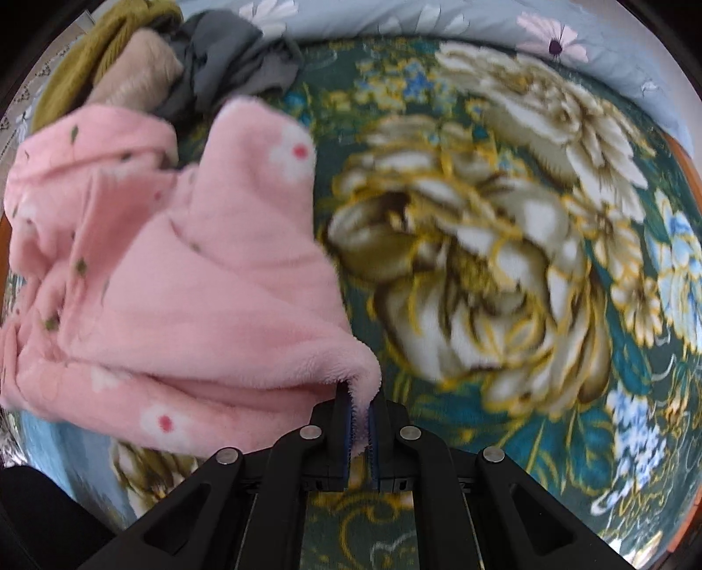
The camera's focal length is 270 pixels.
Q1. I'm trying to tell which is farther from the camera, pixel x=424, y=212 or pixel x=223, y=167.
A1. pixel x=424, y=212

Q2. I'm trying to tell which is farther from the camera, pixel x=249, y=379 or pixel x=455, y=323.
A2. pixel x=455, y=323

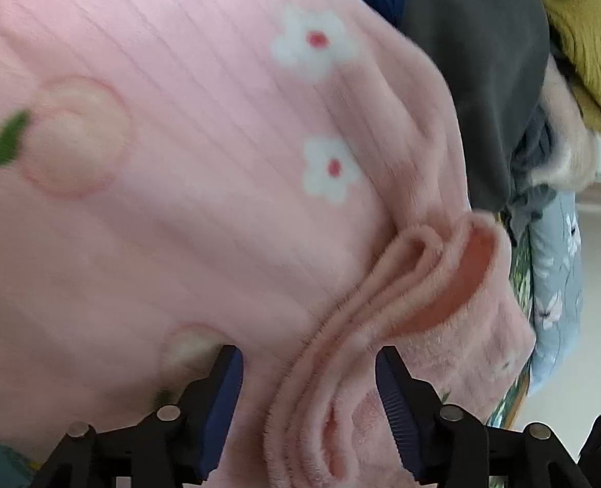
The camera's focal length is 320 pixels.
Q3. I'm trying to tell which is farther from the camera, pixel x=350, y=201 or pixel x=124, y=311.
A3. pixel x=350, y=201

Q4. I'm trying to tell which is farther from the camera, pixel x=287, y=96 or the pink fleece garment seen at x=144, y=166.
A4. pixel x=287, y=96

